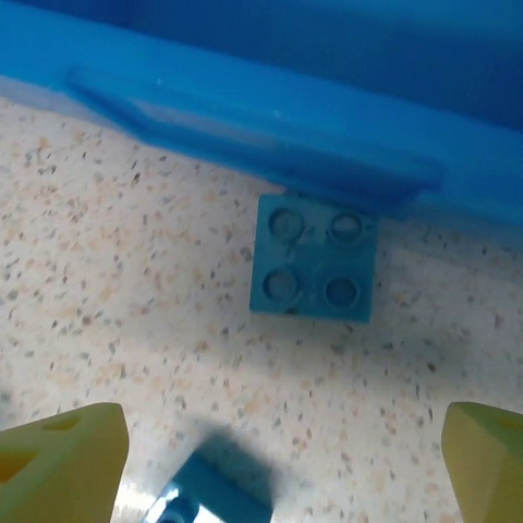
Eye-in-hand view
Quick check: fingertips to the blue square brick, along the approach axis, how far?
A. 32 millimeters B. 15 millimeters
A
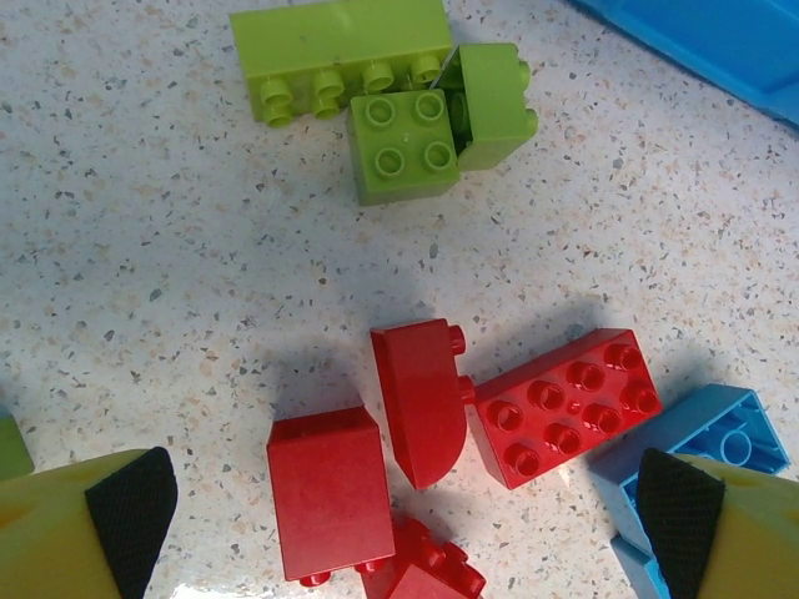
Quick check: fingertips to the blue brick, along the approach axis, how far?
A. 68 millimeters B. 20 millimeters C. 11 millimeters D. 37 millimeters
A
